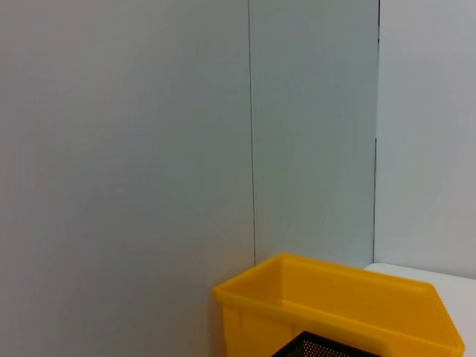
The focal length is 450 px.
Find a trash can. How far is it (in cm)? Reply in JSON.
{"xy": [335, 298], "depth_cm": 53.1}
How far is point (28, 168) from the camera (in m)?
0.318
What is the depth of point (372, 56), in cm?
78.7
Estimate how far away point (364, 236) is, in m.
0.839
